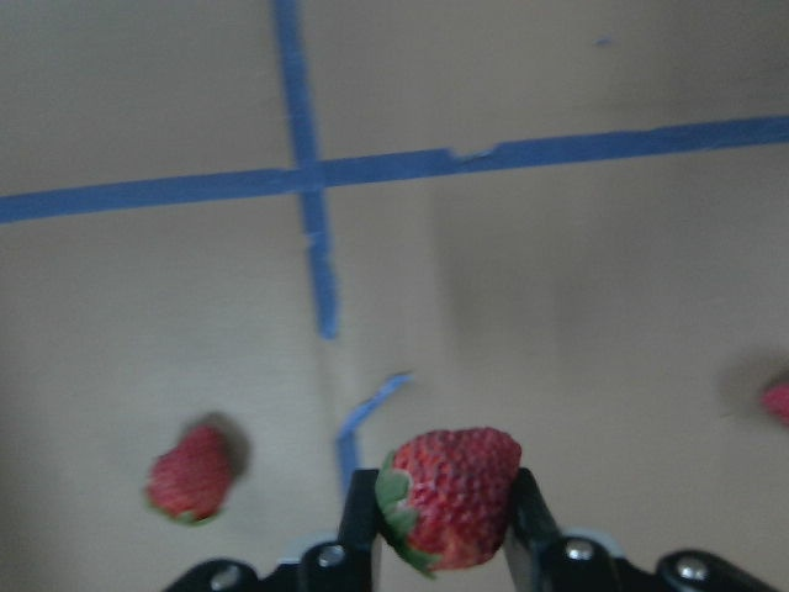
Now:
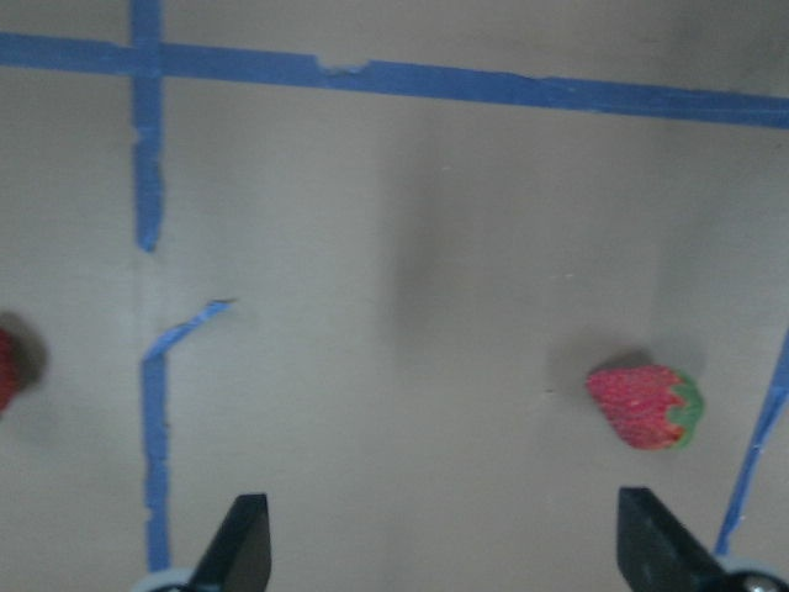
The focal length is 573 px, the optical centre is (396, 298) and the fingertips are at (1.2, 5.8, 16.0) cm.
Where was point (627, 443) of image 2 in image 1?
out of view
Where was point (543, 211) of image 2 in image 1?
[678, 246]
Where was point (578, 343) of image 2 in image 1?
[744, 364]
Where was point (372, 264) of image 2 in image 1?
[528, 320]
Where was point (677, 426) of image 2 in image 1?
out of view
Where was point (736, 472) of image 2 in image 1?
out of view
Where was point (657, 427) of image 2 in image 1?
out of view
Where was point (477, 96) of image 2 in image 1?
[597, 156]
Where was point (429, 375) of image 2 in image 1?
[601, 417]
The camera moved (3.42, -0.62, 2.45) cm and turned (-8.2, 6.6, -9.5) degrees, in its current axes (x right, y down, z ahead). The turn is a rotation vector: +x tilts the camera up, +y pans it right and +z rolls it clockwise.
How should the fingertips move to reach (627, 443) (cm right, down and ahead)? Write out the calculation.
Same point in image 1: out of view, so can't triangulate
Estimated depth ≈ 20.7 cm
Right of the camera = (x − centre x) × depth ÷ focal length = (627 − 396) × 20.7 ÷ 573 = 8.3 cm
Down from the camera = (y − centre y) × depth ÷ focal length = (443 − 298) × 20.7 ÷ 573 = 5.2 cm
Offset = (right, down, depth) − fingertips = (8.3, 5.2, 20.7) − (1.2, 5.8, 16.0) = (7.1, -0.6, 4.7) cm
Between the fingers? no
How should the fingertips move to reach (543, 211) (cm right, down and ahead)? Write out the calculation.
Same point in image 1: (678, 246)
Lens distortion: small
Without the rotation = (678, 246) rotated by (8.2, -6.6, 9.5) degrees = (615, 208)
Shift in x = 615 − 543 = 72 px
Pixels from centre = 615 − 396 = 219 px
Depth = (focal length × move right − pixels from centre × move ahead) ÷ shift = (573 × 3.42 − 219 × 2.45) ÷ 72 = (1959.66 − 536.55) ÷ 72 = 1423.11 ÷ 72 = 19.8 cm
Right of the camera = (x − centre x) × depth ÷ focal length = (543 − 396) × 19.8 ÷ 573 = 5.1 cm
Down from the camera = (y − centre y) × depth ÷ focal length = (211 − 298) × 19.8 ÷ 573 = -3.0 cm
Offset = (right, down, depth) − fingertips = (5.1, -3.0, 19.8) − (1.2, 5.8, 16.0) = (3.9, -8.8, 3.8) cm
Between the fingers? no
